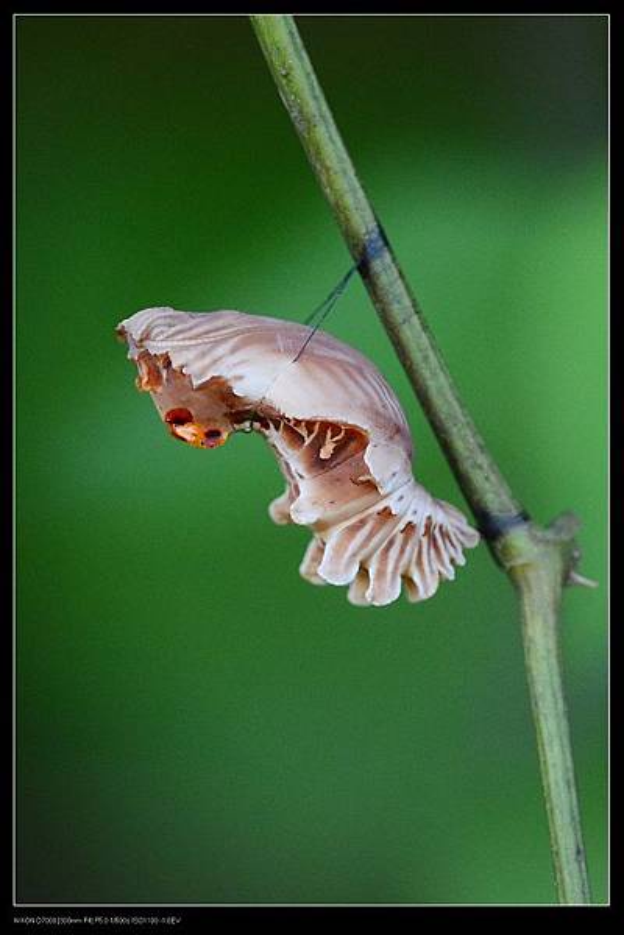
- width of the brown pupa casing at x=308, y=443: 0.5 inches.
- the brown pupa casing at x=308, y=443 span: 1.1 inches.
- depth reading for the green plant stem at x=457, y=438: 4.4 inches.
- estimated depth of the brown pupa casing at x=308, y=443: 4.5 inches.
